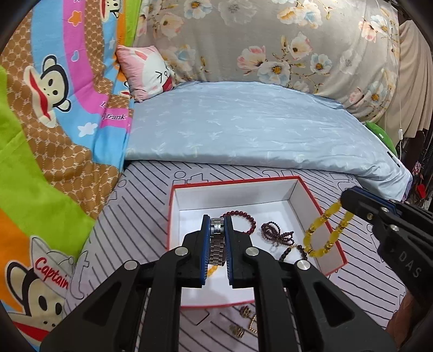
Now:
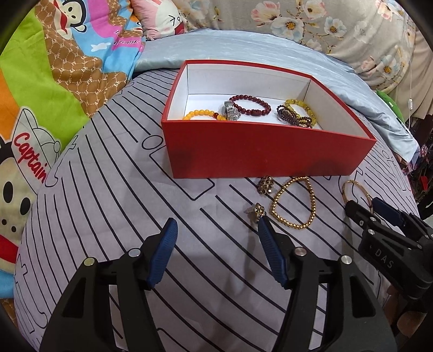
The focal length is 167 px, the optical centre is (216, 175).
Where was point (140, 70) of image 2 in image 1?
[131, 159]
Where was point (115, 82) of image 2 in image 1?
[108, 178]
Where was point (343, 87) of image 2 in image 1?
[333, 149]
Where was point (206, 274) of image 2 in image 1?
out of view
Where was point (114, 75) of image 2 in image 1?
[106, 169]
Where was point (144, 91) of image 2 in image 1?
[138, 200]
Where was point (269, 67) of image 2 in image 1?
[255, 180]
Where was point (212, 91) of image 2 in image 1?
[202, 207]
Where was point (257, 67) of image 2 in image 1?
[243, 183]
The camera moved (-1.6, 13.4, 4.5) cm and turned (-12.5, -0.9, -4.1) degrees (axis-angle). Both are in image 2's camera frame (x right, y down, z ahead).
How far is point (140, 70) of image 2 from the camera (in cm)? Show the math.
Match in image 1: (131, 159)
Lens distortion: too large to triangulate
Estimated depth ≈ 34.0 cm
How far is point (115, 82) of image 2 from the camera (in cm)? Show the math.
Match in image 1: (108, 178)
Lens distortion: too large to triangulate
Estimated depth ≈ 29.4 cm
